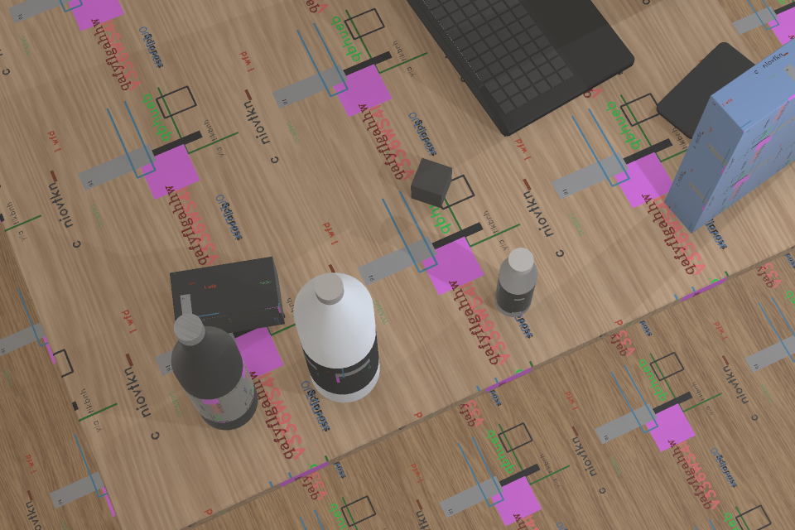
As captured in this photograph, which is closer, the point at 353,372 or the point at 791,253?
the point at 353,372

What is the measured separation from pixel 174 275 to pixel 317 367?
0.789ft

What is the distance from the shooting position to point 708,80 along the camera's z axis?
1791 millimetres

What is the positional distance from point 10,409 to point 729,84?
56.76 inches

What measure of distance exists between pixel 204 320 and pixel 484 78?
1.664 ft

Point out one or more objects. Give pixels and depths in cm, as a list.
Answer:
- phone [701,86]: 178.8 cm
- box [230,295]: 162.9 cm

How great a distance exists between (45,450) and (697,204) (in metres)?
1.252

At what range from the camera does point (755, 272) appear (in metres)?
2.405

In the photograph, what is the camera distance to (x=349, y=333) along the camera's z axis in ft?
4.673

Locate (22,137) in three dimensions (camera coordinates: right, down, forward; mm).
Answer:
(-506, -173, 1787)

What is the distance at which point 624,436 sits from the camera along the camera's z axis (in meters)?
2.303

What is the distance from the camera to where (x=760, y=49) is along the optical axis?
2.564 metres

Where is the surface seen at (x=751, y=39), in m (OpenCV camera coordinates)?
(0.688, -0.438, 2.572)

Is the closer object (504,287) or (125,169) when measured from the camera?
(504,287)

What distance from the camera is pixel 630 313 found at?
168.6cm

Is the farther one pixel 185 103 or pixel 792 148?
pixel 185 103

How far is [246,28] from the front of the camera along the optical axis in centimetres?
184.0

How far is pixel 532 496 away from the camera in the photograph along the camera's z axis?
2.270 metres
